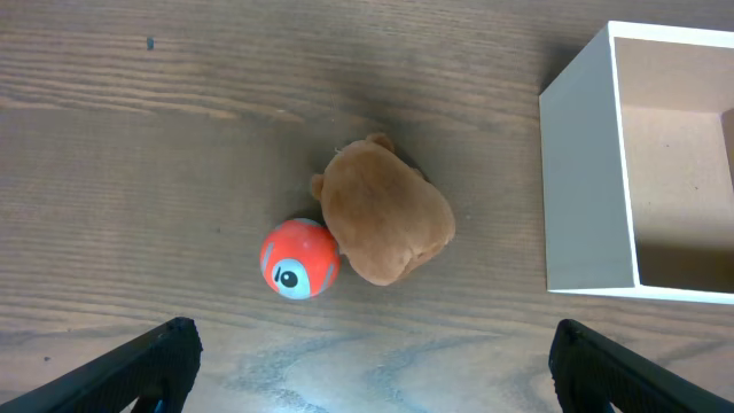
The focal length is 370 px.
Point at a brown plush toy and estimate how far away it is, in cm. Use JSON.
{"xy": [388, 217], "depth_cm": 23.7}
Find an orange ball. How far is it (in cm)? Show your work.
Location: (299, 252)
Edges: (299, 218), (299, 298)
Span in pixels = 298 − 218 = 80 px
Actual span ≈ 5.7 cm
Distance = focal length × actual span / span in pixels = 370 × 5.7 / 80 = 26.4 cm
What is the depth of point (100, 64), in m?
0.343
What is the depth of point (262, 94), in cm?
34.4
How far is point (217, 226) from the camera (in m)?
0.314
